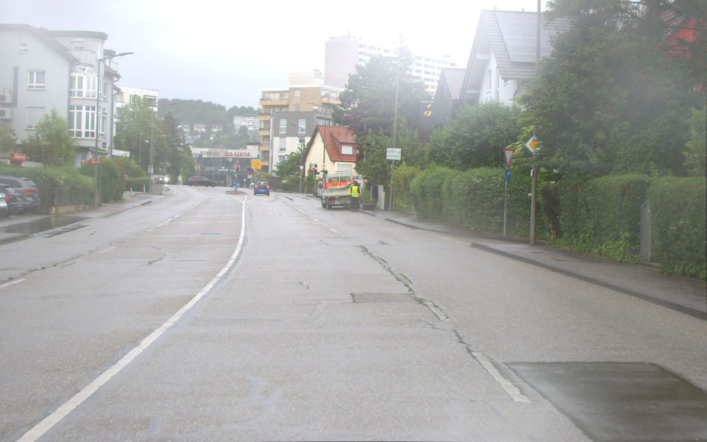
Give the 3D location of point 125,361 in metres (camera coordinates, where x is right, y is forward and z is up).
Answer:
(-2.07, 11.59, -1.32)

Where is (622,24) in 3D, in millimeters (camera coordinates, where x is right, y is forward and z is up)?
(6792, 31575, 4769)

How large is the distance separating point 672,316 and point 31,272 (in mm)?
12443

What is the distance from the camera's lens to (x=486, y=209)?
4664cm

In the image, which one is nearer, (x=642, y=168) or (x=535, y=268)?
(x=535, y=268)

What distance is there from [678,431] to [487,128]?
1595 inches

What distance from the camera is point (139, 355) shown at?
1187 cm

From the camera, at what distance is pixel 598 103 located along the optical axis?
31.6 m

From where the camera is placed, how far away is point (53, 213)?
56.5 metres

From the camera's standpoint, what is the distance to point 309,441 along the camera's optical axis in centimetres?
791

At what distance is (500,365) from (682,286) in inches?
374

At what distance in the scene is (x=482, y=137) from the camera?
1899 inches

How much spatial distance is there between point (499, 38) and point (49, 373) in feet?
201

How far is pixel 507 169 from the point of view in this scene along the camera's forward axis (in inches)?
1820

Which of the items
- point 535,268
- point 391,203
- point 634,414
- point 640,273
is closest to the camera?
point 634,414

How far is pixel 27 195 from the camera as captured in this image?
51622 mm

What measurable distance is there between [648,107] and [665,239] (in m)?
8.49

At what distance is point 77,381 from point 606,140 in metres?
22.6

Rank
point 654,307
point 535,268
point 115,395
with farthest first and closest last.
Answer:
point 535,268
point 654,307
point 115,395

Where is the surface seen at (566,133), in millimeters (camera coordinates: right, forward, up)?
(5428, 31760, 2083)

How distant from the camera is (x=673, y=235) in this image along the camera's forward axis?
22.8 meters

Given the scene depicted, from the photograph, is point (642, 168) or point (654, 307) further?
point (642, 168)

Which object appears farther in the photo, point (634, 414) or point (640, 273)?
point (640, 273)
